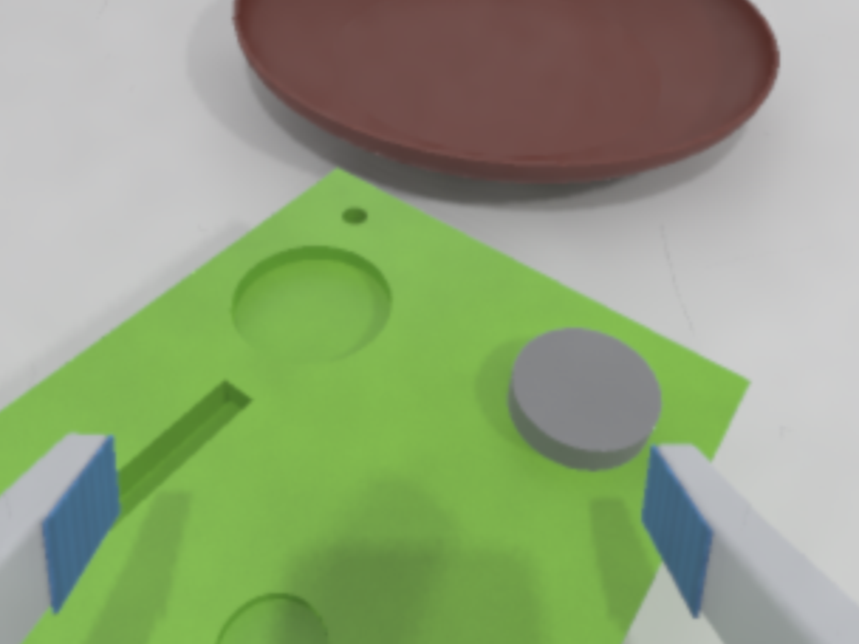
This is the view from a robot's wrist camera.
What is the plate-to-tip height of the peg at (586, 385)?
about 9 millimeters
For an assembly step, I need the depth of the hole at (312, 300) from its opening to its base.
about 6 millimeters
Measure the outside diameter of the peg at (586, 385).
about 35 millimeters
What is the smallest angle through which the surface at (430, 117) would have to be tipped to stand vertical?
about 90 degrees
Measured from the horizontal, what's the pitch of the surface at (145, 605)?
about 0 degrees
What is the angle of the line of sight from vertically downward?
about 41 degrees
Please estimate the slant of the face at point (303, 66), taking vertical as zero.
about 70 degrees
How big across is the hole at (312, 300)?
about 43 millimeters
